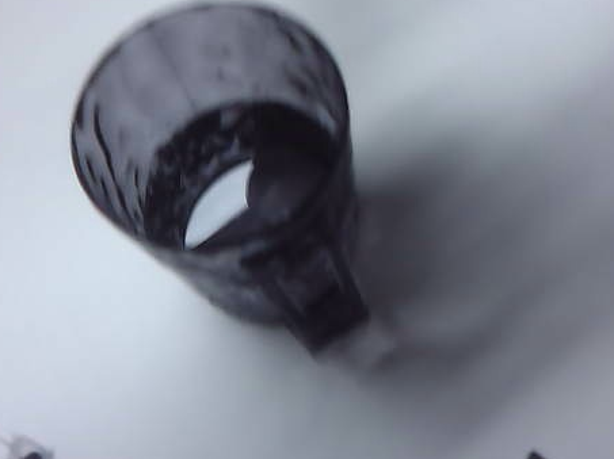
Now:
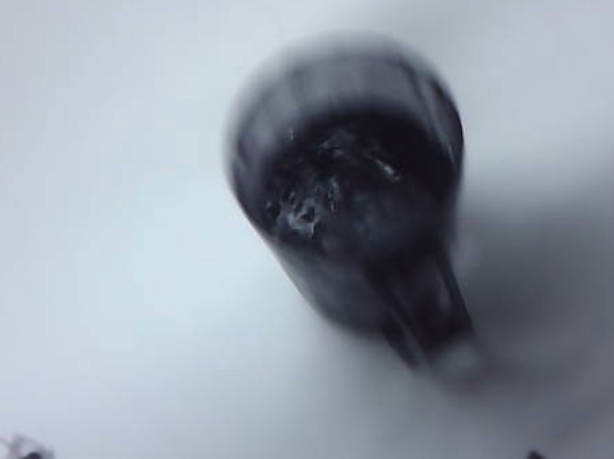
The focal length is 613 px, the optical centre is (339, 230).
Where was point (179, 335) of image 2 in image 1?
[60, 343]
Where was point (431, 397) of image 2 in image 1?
[341, 384]
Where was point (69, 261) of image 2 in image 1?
out of view
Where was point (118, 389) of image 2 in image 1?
out of view
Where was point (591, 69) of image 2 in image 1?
[487, 24]
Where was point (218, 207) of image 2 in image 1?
hidden
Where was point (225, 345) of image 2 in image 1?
[114, 350]
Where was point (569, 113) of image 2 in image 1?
[468, 71]
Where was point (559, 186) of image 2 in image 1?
[460, 150]
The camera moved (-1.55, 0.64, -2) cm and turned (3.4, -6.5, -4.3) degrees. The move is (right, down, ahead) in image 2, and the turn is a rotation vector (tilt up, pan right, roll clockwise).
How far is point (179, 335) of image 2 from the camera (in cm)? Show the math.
In image 1: (60, 343)
Lens distortion: small
Corrected for the turn = (60, 343) rotated by (-3.4, 6.5, 4.3) degrees = (129, 357)
Shift in x = 129 − 179 = -50 px
Pixels from centre = 129 − 339 = -210 px
Depth = (focal length × move right − pixels from centre × move ahead) / shift = (613 × (-1.55) − (-210) × (-2)) / (-50) = (-950.15 − 420) / (-50) = -1370.15 / (-50) = 27.4 cm
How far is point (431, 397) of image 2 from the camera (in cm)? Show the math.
In image 1: (341, 384)
Lens distortion: small
Corrected for the turn = (341, 384) rotated by (-3.4, 6.5, 4.3) degrees = (398, 427)
Shift in x = 398 − 431 = -33 px
Pixels from centre = 398 − 339 = 59 px
Depth = (focal length × move right − pixels from centre × move ahead) / shift = (613 × (-1.55) − 59 × (-2)) / (-33) = (-950.15 − (-118)) / (-33) = -832.15 / (-33) = 25.2 cm
